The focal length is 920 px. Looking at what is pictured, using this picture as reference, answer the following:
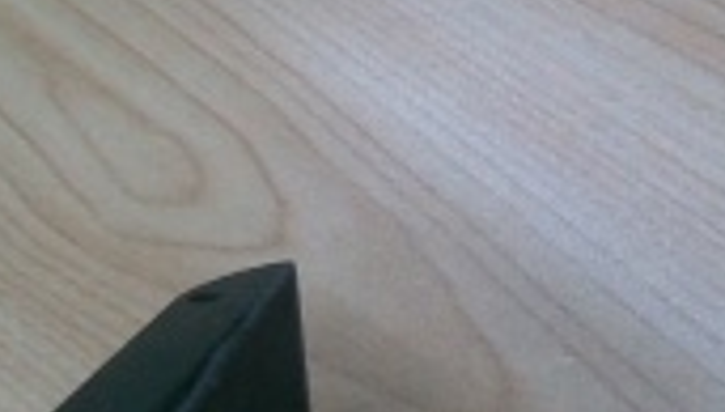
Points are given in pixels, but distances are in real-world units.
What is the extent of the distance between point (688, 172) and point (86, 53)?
87 millimetres

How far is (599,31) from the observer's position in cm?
13.1

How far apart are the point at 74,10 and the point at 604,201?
0.277 feet

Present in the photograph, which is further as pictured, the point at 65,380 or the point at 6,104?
the point at 6,104

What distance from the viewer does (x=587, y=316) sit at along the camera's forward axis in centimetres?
10.8

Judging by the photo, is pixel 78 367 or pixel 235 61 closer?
pixel 78 367

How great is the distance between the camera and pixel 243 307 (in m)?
0.082

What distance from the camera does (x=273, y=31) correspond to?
14.1 cm

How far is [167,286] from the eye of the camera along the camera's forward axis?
0.399 ft

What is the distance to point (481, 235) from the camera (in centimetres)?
11.7

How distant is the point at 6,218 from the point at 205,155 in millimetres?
26

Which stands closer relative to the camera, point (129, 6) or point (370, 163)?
point (370, 163)

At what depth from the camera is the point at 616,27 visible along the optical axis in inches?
5.14

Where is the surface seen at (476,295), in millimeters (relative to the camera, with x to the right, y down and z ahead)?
(14, 11, 113)

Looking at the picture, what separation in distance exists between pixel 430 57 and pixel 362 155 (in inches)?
0.73

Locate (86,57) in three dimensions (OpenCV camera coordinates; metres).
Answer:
(-0.038, -0.021, 0.144)

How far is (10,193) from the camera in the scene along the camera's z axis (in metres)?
0.133

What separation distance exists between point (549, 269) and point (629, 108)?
27 millimetres

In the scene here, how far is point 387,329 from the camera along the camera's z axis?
113 millimetres

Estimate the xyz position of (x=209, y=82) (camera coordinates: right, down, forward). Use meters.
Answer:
(-0.020, -0.017, 0.138)

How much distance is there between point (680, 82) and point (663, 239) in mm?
25
